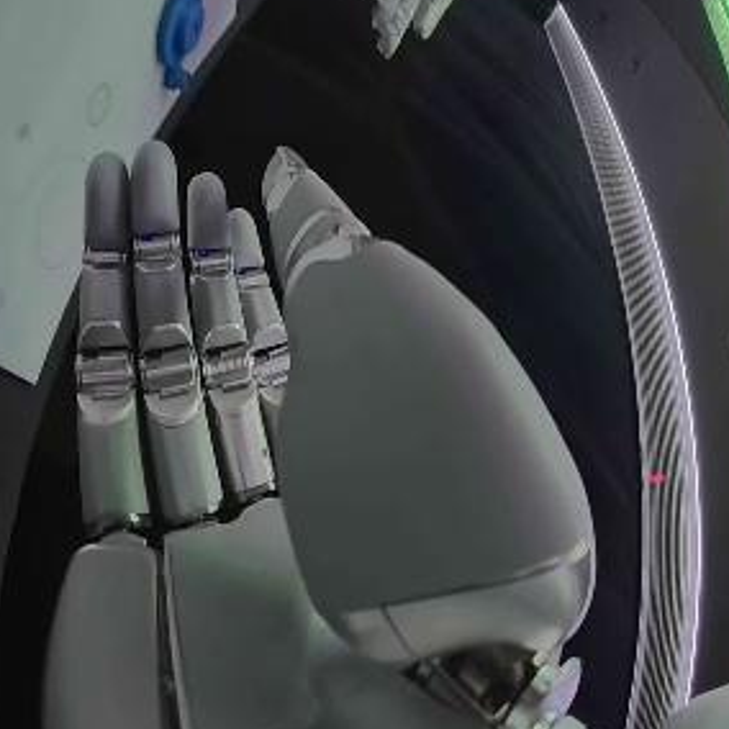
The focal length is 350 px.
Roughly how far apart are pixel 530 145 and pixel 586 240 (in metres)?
0.424

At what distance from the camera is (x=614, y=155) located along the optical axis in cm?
162.6

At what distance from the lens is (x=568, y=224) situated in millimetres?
1261

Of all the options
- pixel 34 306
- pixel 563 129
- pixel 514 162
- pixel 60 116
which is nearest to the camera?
pixel 60 116

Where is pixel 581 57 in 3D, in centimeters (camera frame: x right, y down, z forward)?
(172.1, -177.3, 189.2)

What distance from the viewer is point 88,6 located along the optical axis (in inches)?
3.91

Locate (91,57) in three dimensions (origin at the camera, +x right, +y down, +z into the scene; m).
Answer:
(-0.157, -0.134, 0.123)

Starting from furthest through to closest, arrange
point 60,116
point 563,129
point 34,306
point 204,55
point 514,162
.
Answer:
point 563,129, point 514,162, point 204,55, point 34,306, point 60,116

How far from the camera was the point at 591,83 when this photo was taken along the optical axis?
180.7cm

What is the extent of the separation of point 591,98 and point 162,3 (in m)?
2.699

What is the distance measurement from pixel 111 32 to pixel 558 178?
66.14 inches

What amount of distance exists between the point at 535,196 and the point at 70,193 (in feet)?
4.520

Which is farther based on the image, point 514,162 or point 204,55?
point 514,162

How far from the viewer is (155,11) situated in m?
0.159

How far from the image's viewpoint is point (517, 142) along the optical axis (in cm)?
121.4

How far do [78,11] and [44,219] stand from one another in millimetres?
102

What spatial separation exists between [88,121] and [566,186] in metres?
1.739

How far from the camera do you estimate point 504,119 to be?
1223 millimetres

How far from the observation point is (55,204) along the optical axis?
0.149 m

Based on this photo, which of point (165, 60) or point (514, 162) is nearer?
point (165, 60)

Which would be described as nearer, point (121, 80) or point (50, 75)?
point (50, 75)

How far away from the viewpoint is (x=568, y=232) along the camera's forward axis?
1.237 metres

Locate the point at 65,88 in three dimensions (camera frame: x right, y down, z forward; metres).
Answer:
(-0.162, -0.112, 0.115)
